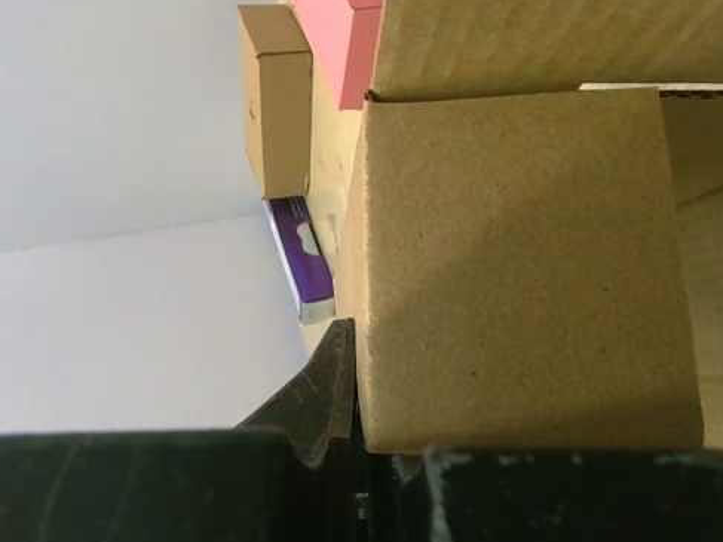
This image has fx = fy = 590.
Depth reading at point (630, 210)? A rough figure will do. 7 centimetres
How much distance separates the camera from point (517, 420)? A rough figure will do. 7 centimetres
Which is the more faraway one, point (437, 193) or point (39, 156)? Point (39, 156)
